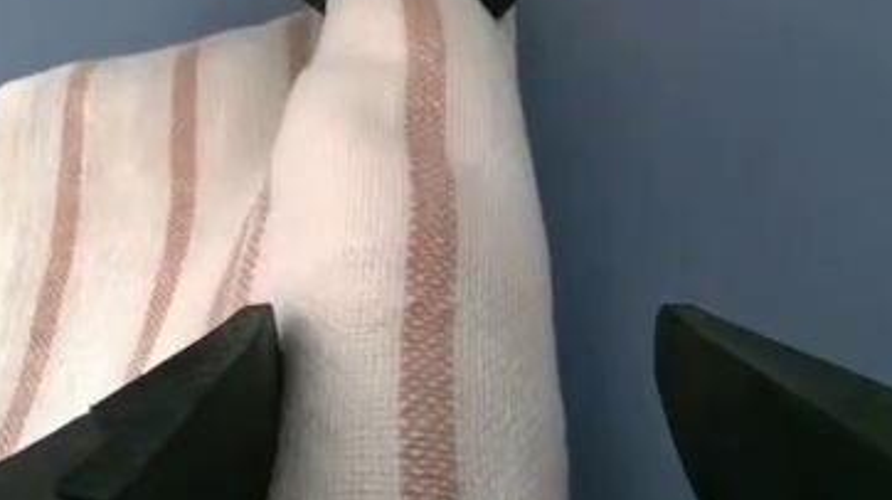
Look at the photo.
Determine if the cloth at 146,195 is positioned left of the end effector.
yes
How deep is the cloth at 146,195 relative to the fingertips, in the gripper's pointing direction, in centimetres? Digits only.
9.0
